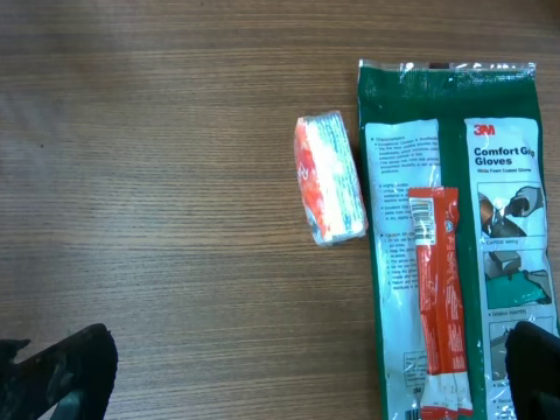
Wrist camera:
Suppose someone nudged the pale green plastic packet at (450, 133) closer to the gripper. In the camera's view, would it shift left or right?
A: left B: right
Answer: A
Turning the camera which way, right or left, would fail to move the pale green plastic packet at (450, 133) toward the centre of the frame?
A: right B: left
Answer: B
